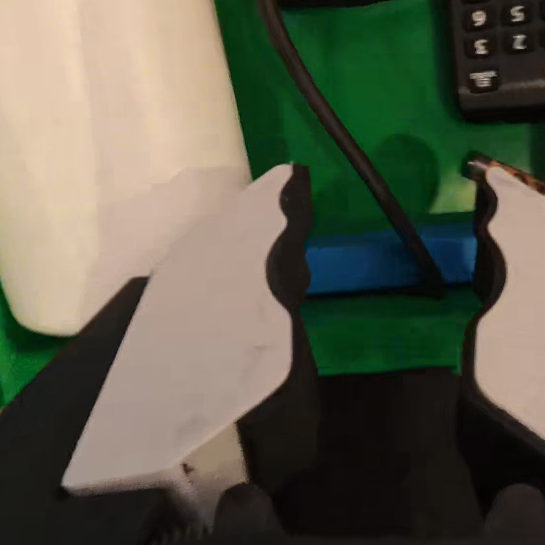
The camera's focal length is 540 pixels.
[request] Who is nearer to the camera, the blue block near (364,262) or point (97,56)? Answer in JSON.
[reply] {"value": "point (97,56)"}
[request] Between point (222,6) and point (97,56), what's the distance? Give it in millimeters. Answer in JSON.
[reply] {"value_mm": 80}
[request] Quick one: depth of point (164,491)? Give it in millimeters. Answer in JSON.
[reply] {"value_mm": 69}
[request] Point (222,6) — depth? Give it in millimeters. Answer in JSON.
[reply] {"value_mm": 192}
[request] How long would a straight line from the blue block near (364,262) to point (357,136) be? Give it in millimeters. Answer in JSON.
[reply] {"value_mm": 51}
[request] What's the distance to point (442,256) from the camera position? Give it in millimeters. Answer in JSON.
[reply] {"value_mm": 163}
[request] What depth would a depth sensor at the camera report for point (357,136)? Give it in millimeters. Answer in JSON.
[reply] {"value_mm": 191}
